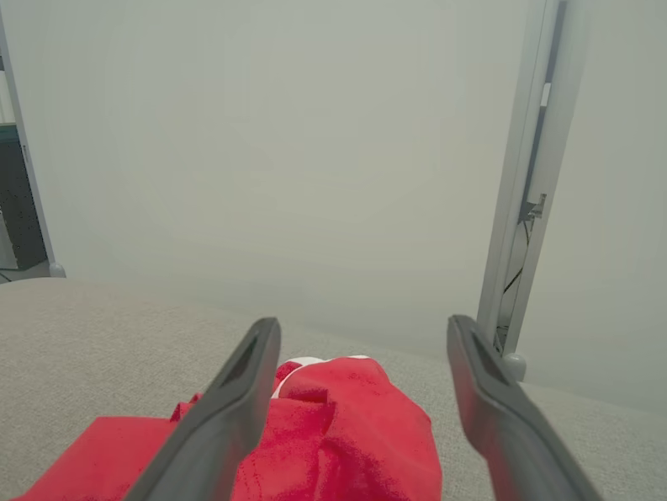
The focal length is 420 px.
> Would the spot at pixel [405, 327] be more than 10 inches from the camera in this shot? True or false?
True.
> Quick check: how far is the spot at pixel [405, 327] from the spot at pixel [509, 321]? (in inches) Use a full sentence.
Going straight from the spot at pixel [405, 327] to the spot at pixel [509, 321] covers 6.5 inches.
> distance from the spot at pixel [204, 179] to the spot at pixel [106, 220]? (in inches) Use a full sentence.
The spot at pixel [204, 179] and the spot at pixel [106, 220] are 10.5 inches apart.
> 11 inches: is the spot at pixel [509, 321] farther than that from the camera? True or false?
True.
> i need the depth for the spot at pixel [204, 179]
(in inches) Use a full sentence.
From where the picture was taken, the spot at pixel [204, 179] is about 30.3 inches away.
> How far does the spot at pixel [545, 237] lie from the point of view of this shot? (in inches) Use a full sentence.
The distance from the camera to the spot at pixel [545, 237] is 23.0 inches.
> Work out how far the spot at pixel [402, 156] is from the camera's viewpoint. (in inches) Use a full sentence.
The estimated depth of the spot at pixel [402, 156] from the camera is 24.9 inches.
> Work out how far the spot at pixel [409, 141] is from the camera's viewpoint. (in inches) Use a full sentence.
Seen from the camera, the spot at pixel [409, 141] lies at a depth of 24.6 inches.
